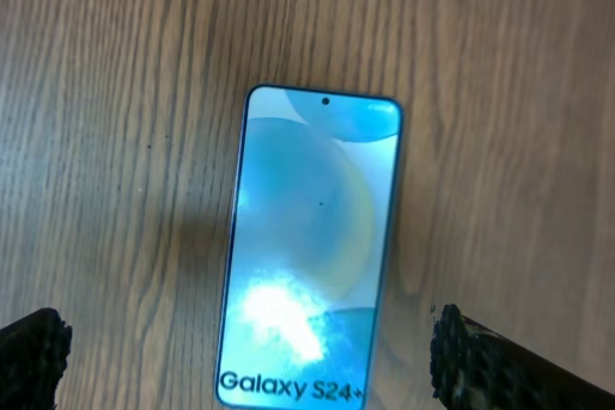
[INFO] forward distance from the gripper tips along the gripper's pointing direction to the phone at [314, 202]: 9 cm
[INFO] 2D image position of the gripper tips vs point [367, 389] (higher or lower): higher
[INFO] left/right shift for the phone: 3 cm right
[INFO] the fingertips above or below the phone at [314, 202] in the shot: below
